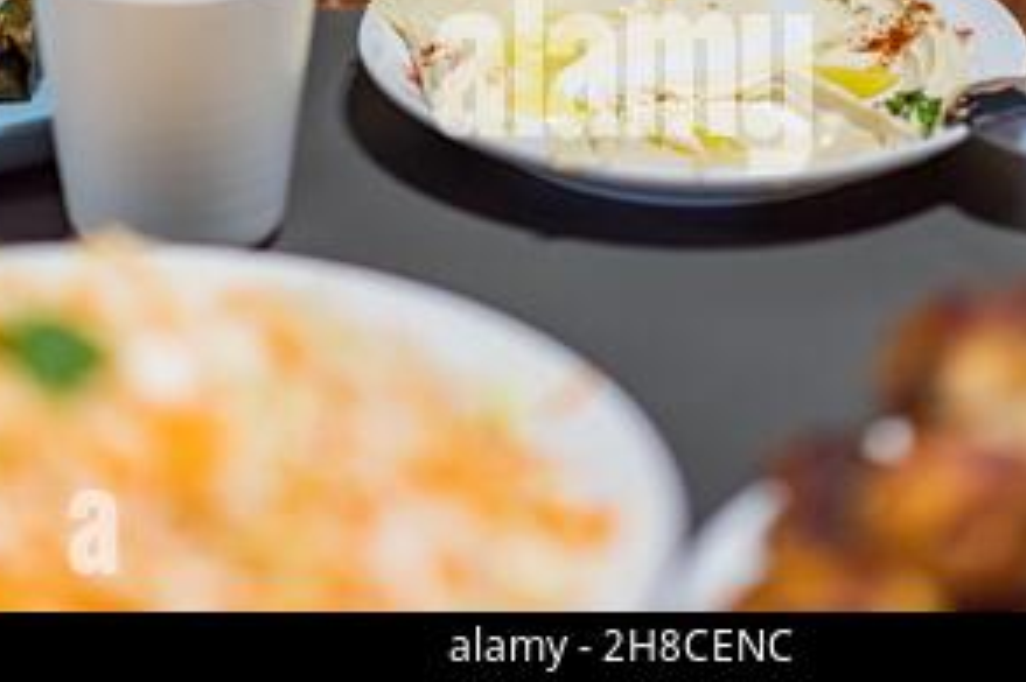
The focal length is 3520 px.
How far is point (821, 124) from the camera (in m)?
0.955
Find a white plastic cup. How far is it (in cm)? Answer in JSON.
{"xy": [176, 57], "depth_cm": 87.3}
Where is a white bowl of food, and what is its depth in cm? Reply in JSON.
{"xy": [688, 57], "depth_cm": 99.8}
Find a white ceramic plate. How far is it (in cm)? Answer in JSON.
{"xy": [474, 358], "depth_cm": 78.9}
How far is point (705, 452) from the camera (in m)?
0.807
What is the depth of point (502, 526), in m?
0.756
